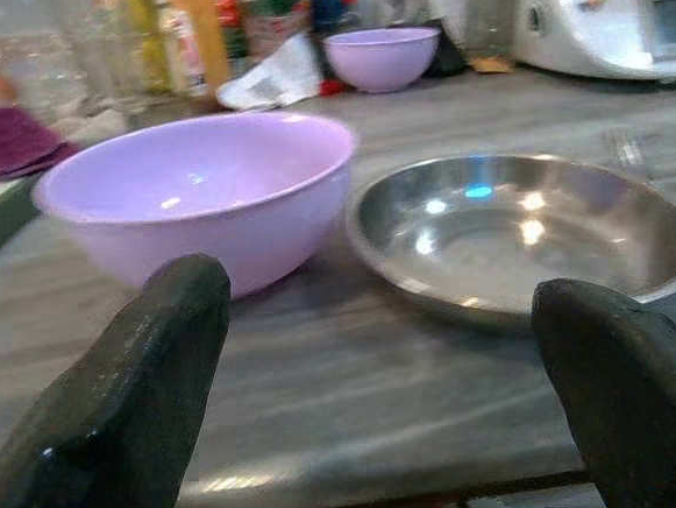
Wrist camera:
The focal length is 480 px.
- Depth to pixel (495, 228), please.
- 25.5 cm
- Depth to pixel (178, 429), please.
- 7.5 cm
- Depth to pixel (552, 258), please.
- 23.2 cm
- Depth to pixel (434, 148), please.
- 39.3 cm
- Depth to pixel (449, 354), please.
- 18.7 cm
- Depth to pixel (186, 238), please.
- 17.3 cm
